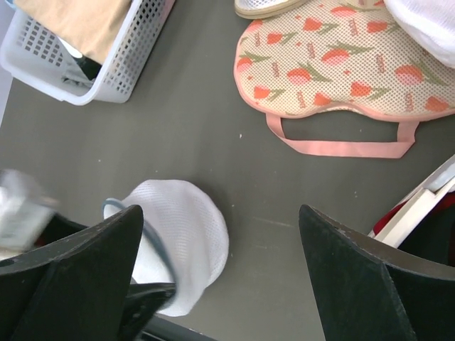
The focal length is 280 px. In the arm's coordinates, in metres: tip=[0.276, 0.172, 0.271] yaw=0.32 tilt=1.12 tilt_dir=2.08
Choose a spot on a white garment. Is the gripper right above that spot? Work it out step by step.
White garment: at (188, 224)
Spot straight below the gripper: (287, 224)
Gap right in the picture ≈ -0.120 m
Gap up in the picture ≈ -0.001 m
Picture right, in the arm's axes = (cos(yaw), sin(yaw)) = (cos(0.32), sin(0.32)) = (0.949, 0.315)
Picture up, in the arm's axes = (-sin(yaw), cos(yaw)) = (-0.315, 0.949)
Move = gap right × picture right + gap up × picture up = -0.120 × (0.949, 0.315) + (-0.001) × (-0.315, 0.949) = (-0.114, -0.039) m
Goal = tip + move = (0.276, 0.172) + (-0.114, -0.039) = (0.162, 0.133) m
Distance to move = √((-0.114)² + (-0.039)²) = 0.120 m
Lined up (within 0.02 m)? 0.120 ≥ 0.02, so no
